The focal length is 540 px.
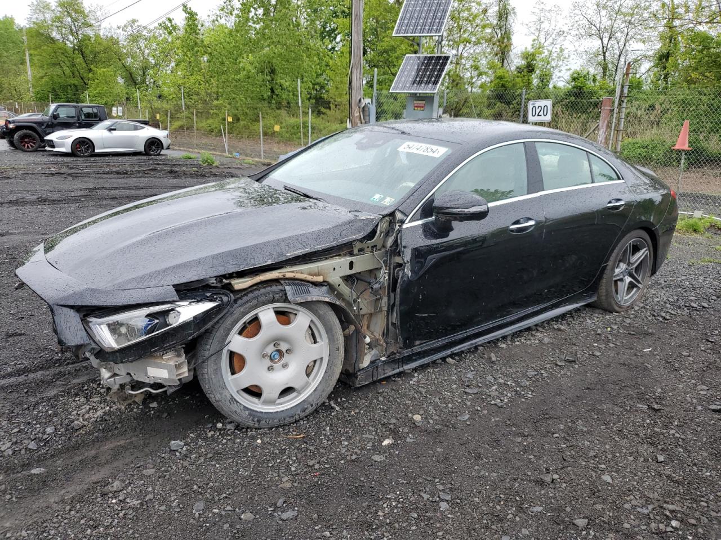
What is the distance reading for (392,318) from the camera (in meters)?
3.22

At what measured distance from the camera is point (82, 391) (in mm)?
3178

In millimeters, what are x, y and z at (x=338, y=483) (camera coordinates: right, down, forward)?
(-104, 996, 2537)

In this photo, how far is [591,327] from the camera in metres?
4.46

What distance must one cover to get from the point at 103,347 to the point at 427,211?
6.17 ft

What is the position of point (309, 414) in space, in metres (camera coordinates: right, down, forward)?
(-0.29, 0.81, 3.05)

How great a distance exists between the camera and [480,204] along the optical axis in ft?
10.5

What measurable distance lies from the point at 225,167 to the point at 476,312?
12.9 m

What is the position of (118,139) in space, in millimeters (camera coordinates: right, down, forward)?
(-8085, -4358, 18203)

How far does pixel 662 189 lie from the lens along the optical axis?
4.80 metres

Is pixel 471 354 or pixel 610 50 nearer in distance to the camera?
pixel 471 354

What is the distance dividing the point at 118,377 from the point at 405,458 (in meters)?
1.47

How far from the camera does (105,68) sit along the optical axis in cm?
4256

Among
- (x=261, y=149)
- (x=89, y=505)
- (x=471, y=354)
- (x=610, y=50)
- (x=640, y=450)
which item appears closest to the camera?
(x=89, y=505)

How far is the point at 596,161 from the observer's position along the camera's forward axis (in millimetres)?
4316

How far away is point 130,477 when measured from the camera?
2520mm

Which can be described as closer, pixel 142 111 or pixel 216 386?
pixel 216 386

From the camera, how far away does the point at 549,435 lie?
2969mm

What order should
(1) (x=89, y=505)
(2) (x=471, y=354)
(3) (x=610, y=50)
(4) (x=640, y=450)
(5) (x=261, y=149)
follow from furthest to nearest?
(3) (x=610, y=50), (5) (x=261, y=149), (2) (x=471, y=354), (4) (x=640, y=450), (1) (x=89, y=505)

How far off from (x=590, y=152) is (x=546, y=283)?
118 centimetres

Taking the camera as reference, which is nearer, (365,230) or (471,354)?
(365,230)

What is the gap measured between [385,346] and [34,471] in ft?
6.18

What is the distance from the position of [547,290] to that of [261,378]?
2.26 meters
